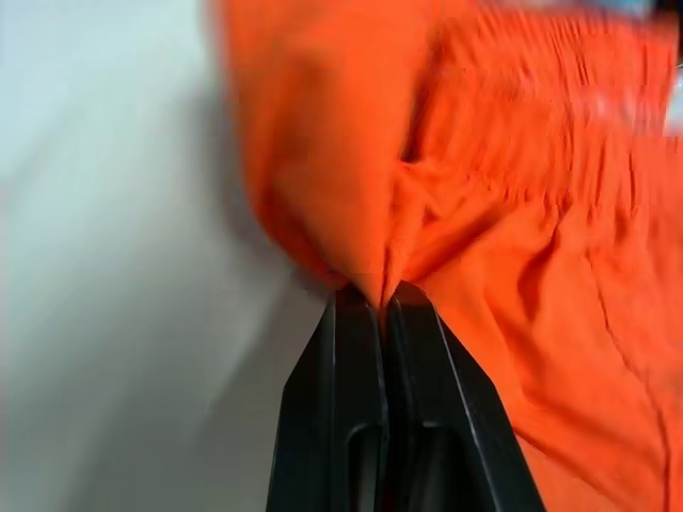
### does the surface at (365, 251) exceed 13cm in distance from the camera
Nope

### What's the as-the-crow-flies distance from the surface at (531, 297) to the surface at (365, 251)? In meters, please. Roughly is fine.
Approx. 0.06m

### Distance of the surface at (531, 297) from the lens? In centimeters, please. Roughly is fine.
Approx. 11cm

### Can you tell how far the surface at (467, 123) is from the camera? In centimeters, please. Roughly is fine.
Approx. 13cm

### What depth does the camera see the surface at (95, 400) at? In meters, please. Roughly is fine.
Approx. 0.10m

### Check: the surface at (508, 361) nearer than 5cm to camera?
Nope

